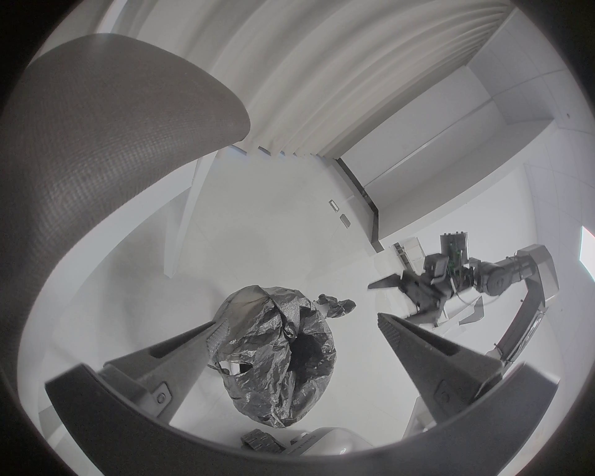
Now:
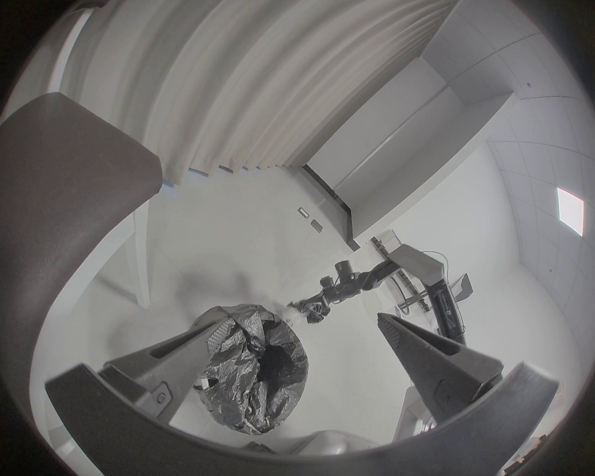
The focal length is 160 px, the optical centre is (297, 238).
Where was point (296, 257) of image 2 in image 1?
[323, 249]
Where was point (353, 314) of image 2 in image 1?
[368, 316]
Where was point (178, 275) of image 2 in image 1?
[209, 249]
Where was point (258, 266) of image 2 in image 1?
[287, 252]
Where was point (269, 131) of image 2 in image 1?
[312, 118]
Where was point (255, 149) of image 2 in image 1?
[295, 135]
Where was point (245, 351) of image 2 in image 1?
[281, 337]
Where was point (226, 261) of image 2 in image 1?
[258, 242]
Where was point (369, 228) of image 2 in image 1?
[395, 232]
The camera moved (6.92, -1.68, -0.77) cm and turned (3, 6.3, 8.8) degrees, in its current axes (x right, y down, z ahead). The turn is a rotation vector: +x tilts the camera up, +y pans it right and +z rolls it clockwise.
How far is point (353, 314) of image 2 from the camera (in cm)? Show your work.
In image 1: (368, 316)
Lens distortion: too large to triangulate
Estimated depth ≈ 100.1 cm
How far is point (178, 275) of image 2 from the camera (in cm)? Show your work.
In image 1: (209, 249)
Lens distortion: too large to triangulate
Estimated depth ≈ 45.5 cm
